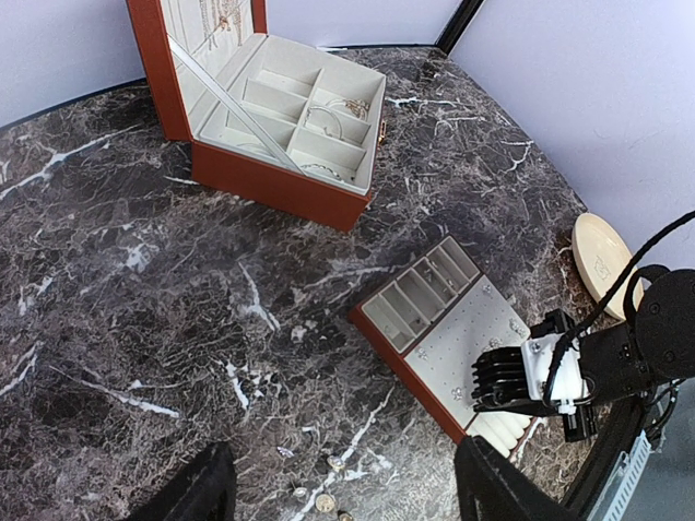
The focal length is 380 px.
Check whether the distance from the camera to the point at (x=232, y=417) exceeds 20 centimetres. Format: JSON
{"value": true}
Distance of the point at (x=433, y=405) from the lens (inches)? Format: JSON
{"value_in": 12.4}
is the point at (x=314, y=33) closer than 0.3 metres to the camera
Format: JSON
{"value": false}
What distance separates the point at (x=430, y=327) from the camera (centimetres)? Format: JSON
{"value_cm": 34.2}
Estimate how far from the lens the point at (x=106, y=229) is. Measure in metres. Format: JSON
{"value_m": 0.297}
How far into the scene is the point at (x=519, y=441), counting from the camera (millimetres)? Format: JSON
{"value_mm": 338}
